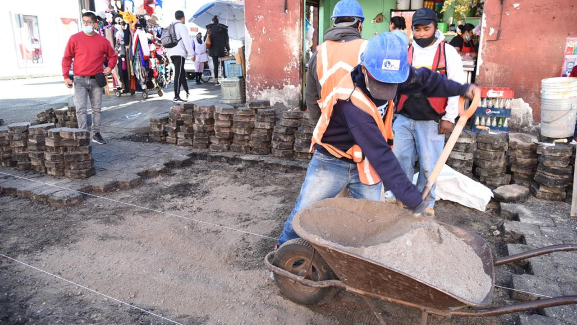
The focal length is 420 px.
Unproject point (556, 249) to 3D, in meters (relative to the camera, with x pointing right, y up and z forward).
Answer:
(1.60, -0.52, 2.51)

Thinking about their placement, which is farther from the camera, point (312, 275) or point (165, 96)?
point (165, 96)

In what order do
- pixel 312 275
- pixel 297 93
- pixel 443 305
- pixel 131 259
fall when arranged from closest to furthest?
pixel 443 305 → pixel 312 275 → pixel 131 259 → pixel 297 93

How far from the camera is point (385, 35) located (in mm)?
2490

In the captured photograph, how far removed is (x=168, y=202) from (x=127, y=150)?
94.0 inches

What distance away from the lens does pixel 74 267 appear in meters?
3.71

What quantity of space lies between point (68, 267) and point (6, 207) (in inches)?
78.2

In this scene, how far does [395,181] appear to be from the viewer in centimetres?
251

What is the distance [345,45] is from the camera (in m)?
4.14

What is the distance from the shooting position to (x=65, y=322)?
3.01m

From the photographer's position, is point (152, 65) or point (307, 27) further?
point (152, 65)

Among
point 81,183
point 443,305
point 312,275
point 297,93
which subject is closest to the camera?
point 443,305

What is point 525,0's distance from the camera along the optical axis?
21.1 ft

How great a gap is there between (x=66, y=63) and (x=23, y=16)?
1717 centimetres

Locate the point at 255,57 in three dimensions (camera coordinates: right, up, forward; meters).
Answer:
(-0.67, 2.16, 8.60)

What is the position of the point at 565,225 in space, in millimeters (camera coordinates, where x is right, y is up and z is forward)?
(2805, -641, 4246)

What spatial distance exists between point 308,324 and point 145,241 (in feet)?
6.66

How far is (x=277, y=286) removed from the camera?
341 centimetres

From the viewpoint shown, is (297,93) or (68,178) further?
(297,93)

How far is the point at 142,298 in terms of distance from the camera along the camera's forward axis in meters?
3.29

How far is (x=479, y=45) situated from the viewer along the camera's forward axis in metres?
6.81

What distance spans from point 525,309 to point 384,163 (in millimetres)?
1055

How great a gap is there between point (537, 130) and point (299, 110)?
412 cm
